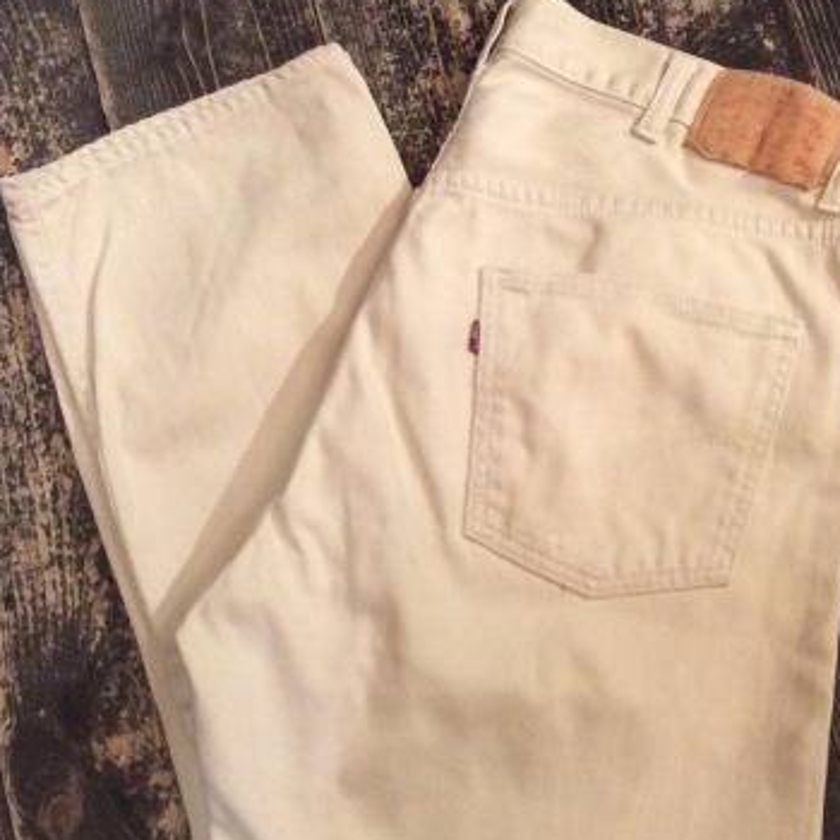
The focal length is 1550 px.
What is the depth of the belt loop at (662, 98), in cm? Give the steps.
Edge pixels: (689, 55), (644, 140)
Real span: about 5.4 cm
Apparent span = sqrt((689 - 644)^2 + (140 - 55)^2) = 96 px
Distance = focal length * real span / apparent span = 1550 * 5.4 / 96 = 87.2 cm
